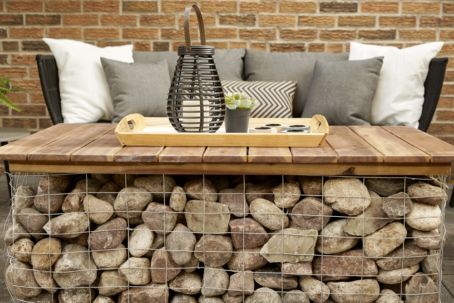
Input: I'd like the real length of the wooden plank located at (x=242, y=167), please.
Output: 113 cm
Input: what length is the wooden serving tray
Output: 57 cm
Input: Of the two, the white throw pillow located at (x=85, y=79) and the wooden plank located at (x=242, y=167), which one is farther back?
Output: the white throw pillow
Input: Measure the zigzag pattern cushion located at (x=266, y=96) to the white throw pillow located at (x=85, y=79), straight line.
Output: 72 cm
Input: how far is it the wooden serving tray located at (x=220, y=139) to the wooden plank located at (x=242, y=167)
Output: 11 cm
